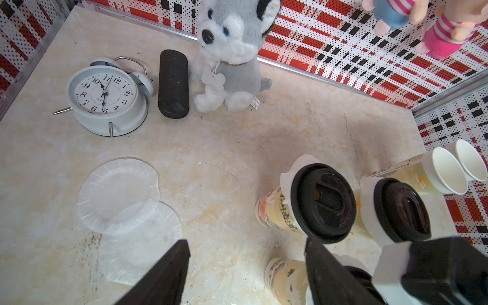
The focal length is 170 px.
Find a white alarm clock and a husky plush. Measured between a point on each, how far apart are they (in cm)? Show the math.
White alarm clock: at (106, 101), depth ≈ 30.0 cm
Husky plush: at (231, 52), depth ≈ 28.1 cm
Offset in the image plane ≈ 23.3 cm
Depth offset = 30.0 - 28.1 = 1.9 cm
Distance = sqrt(offset in the image plane^2 + depth offset^2) = sqrt(23.3^2 + 1.9^2) = 23.4 cm
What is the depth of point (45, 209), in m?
0.26
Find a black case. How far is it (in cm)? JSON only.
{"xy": [173, 84], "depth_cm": 36.0}
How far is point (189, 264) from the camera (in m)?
0.29
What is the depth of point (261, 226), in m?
0.35
